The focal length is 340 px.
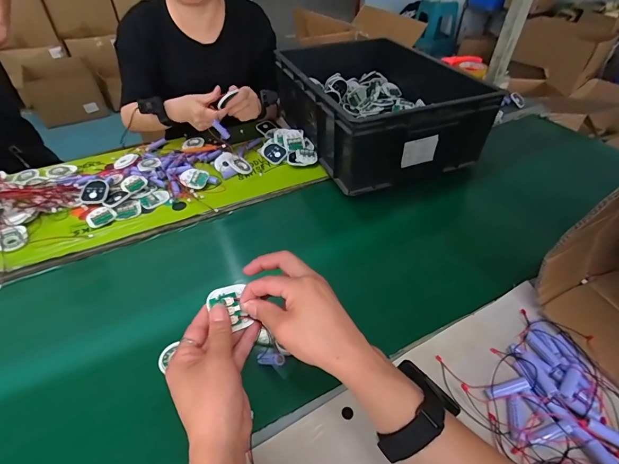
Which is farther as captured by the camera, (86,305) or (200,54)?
(200,54)

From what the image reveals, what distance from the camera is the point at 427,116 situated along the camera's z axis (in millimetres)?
639

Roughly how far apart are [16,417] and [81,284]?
8.01 inches

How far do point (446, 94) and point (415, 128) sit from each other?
0.291 m

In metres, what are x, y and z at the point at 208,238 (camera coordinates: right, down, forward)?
(-0.200, 0.012, 0.668)

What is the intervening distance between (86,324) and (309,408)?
385mm

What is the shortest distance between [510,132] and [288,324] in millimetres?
979

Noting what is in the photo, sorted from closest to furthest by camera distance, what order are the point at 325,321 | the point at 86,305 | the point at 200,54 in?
the point at 325,321 → the point at 86,305 → the point at 200,54

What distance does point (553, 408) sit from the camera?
0.399 metres

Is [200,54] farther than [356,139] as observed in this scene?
Yes

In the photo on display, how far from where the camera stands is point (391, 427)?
0.305m

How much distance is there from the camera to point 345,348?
30.9 centimetres

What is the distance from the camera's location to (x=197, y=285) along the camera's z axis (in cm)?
64.6

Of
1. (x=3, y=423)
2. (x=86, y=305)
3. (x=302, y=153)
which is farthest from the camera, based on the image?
(x=302, y=153)

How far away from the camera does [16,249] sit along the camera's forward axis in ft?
1.951

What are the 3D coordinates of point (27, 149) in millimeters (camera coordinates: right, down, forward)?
(-1055, -310, 1267)

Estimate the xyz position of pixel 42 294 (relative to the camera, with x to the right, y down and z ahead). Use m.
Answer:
(-0.426, 0.100, 0.541)

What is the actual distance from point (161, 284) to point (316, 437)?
1.277 feet

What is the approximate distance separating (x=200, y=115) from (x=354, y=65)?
0.518 meters

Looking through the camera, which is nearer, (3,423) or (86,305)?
(3,423)

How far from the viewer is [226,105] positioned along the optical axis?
0.770 meters

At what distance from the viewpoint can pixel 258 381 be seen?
1.475 feet

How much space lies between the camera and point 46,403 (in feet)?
1.502
